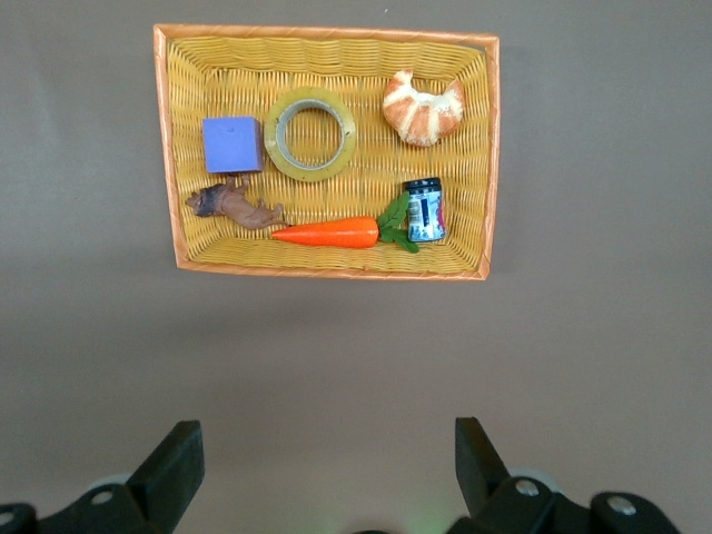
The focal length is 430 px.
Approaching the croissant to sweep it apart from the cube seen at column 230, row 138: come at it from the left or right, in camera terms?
Left.
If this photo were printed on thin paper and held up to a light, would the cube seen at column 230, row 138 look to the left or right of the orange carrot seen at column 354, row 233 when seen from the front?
Left.
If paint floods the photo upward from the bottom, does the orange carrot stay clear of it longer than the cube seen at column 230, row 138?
No.
